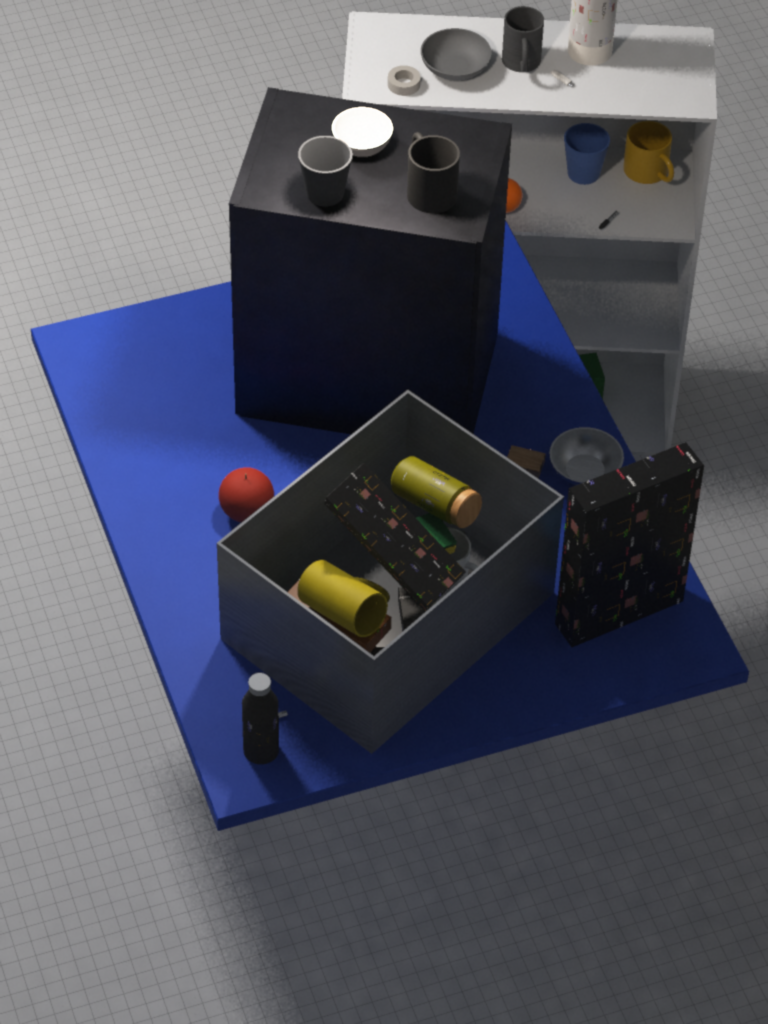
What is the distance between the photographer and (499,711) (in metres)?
4.198

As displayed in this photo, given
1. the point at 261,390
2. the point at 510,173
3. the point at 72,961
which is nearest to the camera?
the point at 261,390

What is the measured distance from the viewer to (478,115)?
521.4 centimetres

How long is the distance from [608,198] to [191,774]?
4.095 feet

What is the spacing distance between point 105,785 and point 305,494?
1021 millimetres

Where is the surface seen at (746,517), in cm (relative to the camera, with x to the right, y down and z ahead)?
(67.5, 1.0, 545.1)

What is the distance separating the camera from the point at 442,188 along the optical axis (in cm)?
417.1

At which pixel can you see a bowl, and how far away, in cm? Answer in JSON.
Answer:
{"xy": [363, 130], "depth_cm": 430.6}

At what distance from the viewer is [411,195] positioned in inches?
165.41

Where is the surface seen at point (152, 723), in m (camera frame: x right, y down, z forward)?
(-0.405, 0.370, 5.123)

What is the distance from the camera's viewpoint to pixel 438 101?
4.906 meters

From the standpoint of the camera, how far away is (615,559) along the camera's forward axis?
13.649 feet

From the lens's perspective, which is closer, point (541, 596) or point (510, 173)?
point (541, 596)

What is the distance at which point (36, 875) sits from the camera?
4.916 metres

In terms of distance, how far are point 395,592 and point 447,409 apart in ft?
1.012

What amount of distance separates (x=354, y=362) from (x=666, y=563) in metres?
0.570

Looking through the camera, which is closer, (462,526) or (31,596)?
(462,526)

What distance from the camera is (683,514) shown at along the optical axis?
4.163 m
